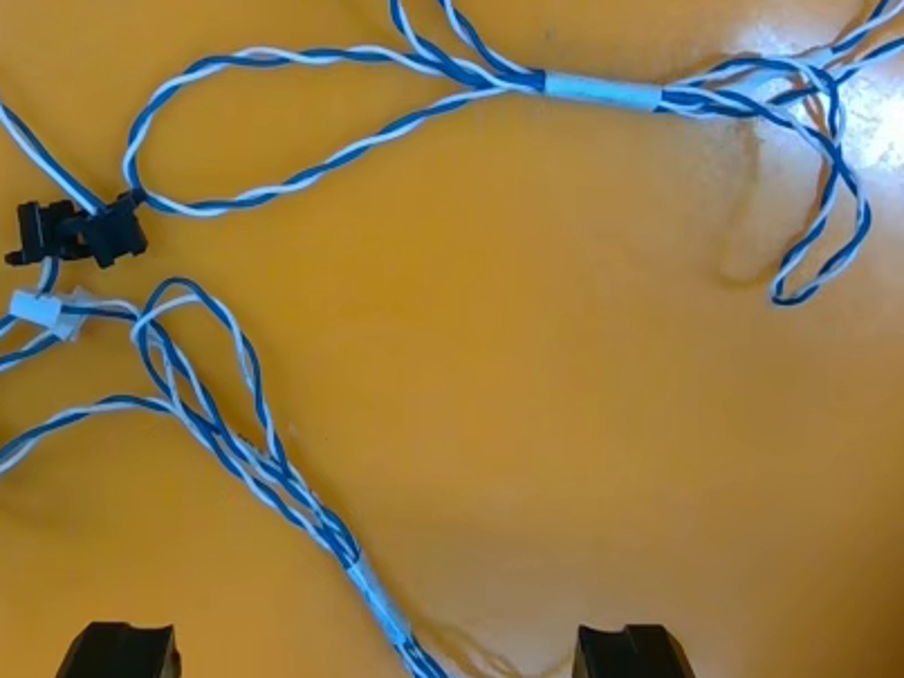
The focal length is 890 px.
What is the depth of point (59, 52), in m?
0.145
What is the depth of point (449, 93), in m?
0.151
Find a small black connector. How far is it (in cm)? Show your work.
Location: (61, 230)
Edge pixels: (21, 240), (139, 227)
Apparent size = √((139 - 21)² + (240 - 227)²) = 119 px
Actual size ≈ 1.9 cm
Distance from the camera = focal length × actual size / apparent size = 890 × 1.9 / 119 = 14.2 cm
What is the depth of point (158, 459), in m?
0.164
